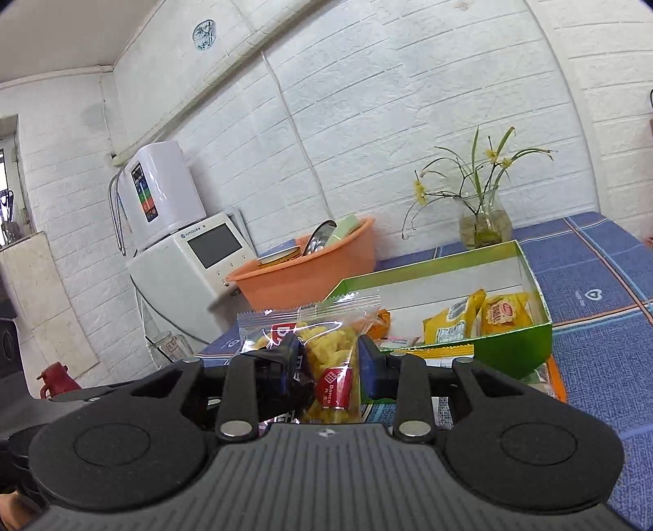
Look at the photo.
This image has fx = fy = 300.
Between the point at 70,245 and the point at 469,128, what's closest to the camera?
A) the point at 70,245
B) the point at 469,128
B)
What is the true 3D distance from the point at 500,386 to the point at 70,245?
A) 114.8 inches
B) 74.6 inches
C) 48.5 inches
D) 176.5 inches
C)
What distance separates the point at 500,386 from the camera?
A) 6.1 inches
B) 1.3 inches
C) 2.8 inches
D) 0.6 inches
C)
For this image, determine the depth of the point at 199,32.
A) 51.4 inches
B) 27.8 inches
B)
